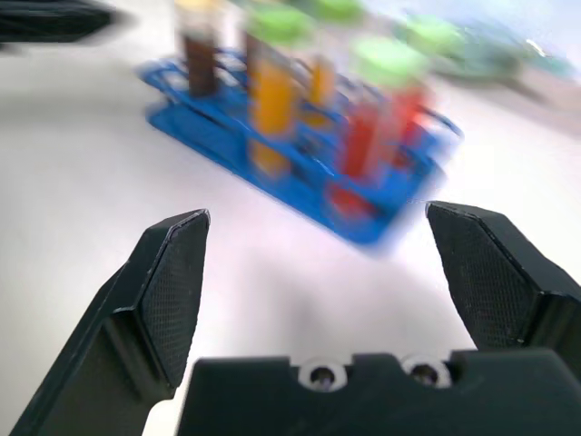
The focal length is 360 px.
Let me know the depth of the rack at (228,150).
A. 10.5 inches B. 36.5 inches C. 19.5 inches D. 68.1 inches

A

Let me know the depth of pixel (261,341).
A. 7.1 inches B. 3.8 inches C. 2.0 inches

A

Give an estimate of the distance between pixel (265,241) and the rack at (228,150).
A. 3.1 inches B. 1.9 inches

A

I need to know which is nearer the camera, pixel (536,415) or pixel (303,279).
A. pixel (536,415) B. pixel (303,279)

A

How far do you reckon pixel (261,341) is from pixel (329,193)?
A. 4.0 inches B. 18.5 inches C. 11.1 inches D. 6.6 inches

A

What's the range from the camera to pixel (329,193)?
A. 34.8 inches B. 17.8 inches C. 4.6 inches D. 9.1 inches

D

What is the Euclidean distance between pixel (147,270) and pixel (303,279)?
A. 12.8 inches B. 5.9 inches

B

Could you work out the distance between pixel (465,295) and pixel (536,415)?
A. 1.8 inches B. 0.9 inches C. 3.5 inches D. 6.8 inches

A

